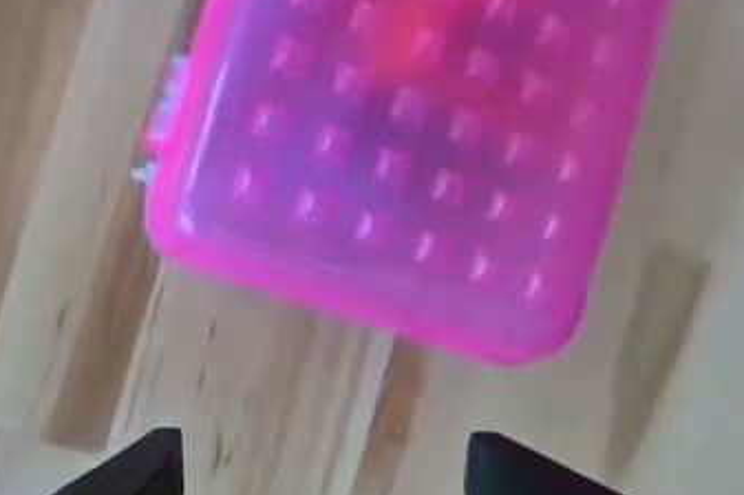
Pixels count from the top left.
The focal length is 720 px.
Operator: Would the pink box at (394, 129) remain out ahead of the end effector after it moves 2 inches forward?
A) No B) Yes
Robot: B) Yes
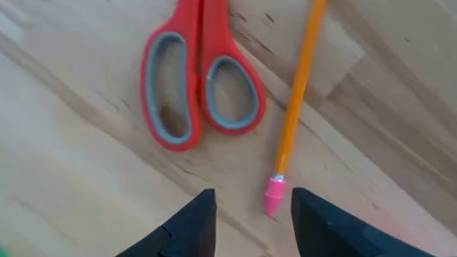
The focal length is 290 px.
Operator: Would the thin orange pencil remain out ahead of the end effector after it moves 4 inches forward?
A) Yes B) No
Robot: B) No
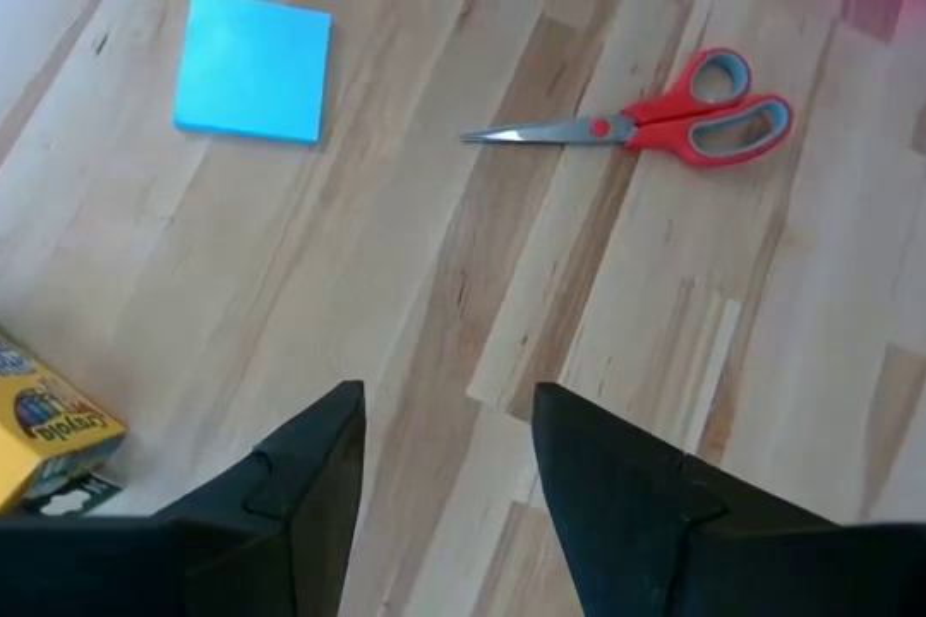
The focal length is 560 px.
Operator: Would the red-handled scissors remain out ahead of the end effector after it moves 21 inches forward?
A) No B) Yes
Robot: A) No
